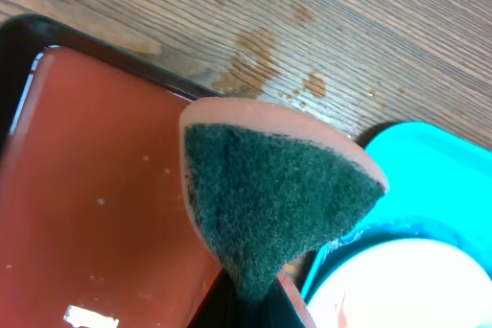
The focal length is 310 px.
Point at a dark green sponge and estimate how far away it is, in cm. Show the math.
Position in the image: (281, 196)
Edges: (217, 124), (315, 248)
Span in the image = sqrt((315 - 217)^2 + (248 - 124)^2) = 158 px
Actual span ≈ 3.9 cm
Distance from the camera = focal length * actual span / span in the image = 310 * 3.9 / 158 = 7.7 cm
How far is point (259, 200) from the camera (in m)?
0.074
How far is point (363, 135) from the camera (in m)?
0.258
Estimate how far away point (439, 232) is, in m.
0.274
